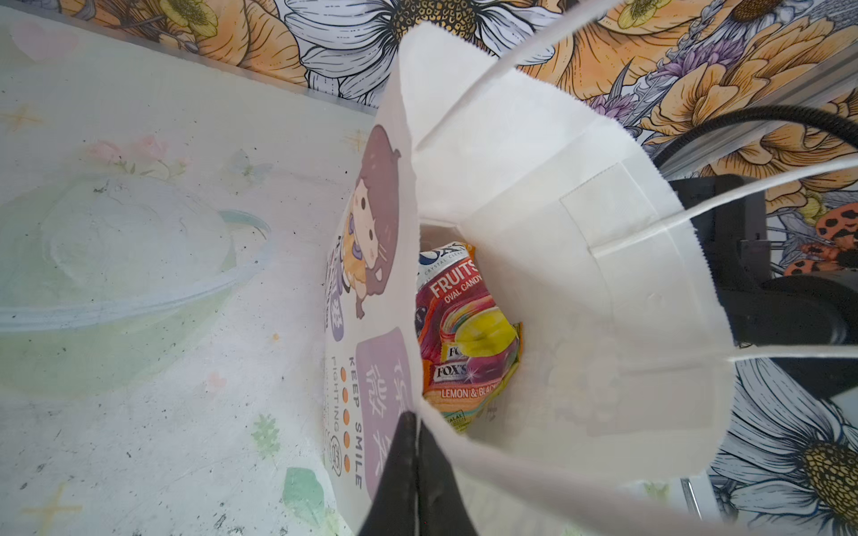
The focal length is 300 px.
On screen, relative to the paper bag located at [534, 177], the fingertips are lower.
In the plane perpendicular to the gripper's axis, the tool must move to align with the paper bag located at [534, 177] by 3 inches right and 2 inches up.
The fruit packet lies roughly 6 inches from the fingertips.
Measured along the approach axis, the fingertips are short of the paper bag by 6 inches.
